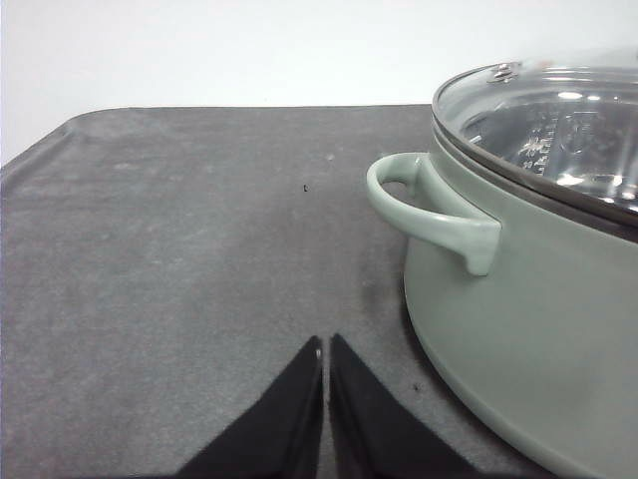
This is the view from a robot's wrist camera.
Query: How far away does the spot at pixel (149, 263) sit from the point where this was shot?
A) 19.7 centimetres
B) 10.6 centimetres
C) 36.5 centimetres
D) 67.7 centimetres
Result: C
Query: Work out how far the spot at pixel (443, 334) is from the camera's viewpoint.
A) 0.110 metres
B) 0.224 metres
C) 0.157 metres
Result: B
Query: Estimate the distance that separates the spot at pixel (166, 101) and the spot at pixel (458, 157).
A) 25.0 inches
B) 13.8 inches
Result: A
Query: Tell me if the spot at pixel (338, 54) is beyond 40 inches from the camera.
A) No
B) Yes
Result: A
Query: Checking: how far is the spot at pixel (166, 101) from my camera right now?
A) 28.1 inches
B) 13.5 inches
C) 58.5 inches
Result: A
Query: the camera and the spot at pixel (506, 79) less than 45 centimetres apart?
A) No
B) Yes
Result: B
